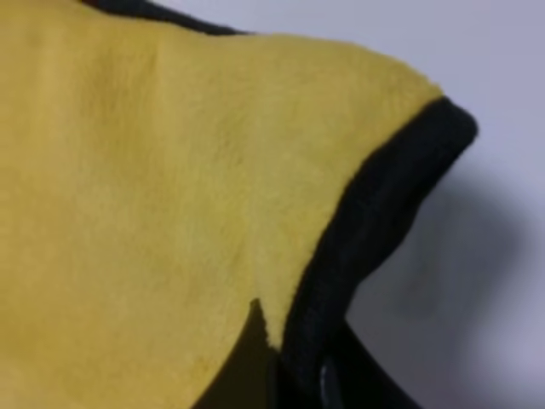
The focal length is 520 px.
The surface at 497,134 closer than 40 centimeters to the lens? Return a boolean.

True

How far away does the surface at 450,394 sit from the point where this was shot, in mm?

Estimated at 162 millimeters.

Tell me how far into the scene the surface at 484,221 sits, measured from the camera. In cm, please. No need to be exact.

It's about 16 centimeters away.

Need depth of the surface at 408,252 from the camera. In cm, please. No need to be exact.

I'd say 17 centimeters.

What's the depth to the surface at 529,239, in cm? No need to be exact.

Its depth is about 16 centimeters.

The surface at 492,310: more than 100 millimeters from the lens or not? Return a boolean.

True

